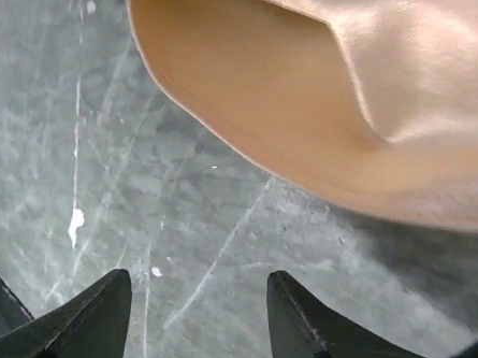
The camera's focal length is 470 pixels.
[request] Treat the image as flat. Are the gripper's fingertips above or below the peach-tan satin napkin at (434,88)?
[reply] below
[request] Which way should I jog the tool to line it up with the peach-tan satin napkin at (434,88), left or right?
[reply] right
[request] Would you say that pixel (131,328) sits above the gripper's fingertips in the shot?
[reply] no
